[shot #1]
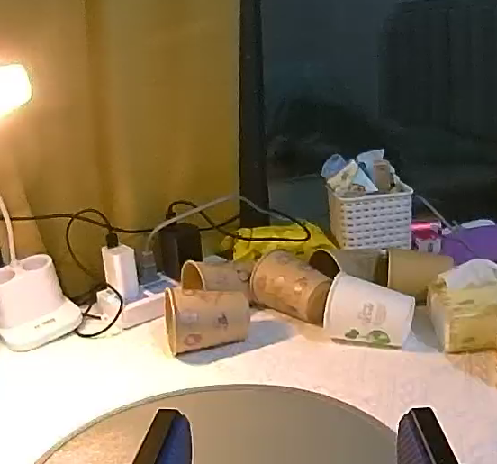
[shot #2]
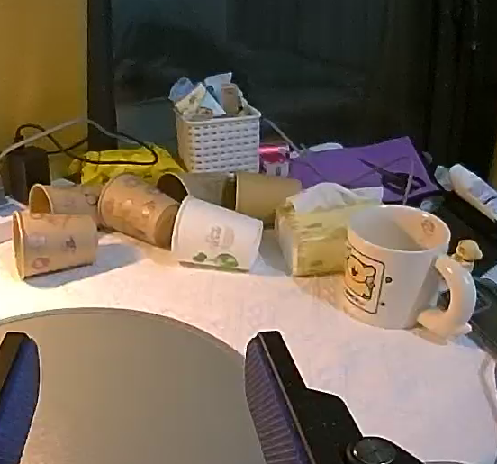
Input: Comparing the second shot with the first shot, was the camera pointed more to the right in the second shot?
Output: Yes.
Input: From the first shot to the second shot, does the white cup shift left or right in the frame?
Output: Left.
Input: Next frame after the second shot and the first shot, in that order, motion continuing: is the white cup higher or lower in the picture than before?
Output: Lower.
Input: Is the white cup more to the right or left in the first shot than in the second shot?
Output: Right.
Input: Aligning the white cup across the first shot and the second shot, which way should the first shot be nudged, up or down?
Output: Up.
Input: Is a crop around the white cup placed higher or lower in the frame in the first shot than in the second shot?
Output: Lower.
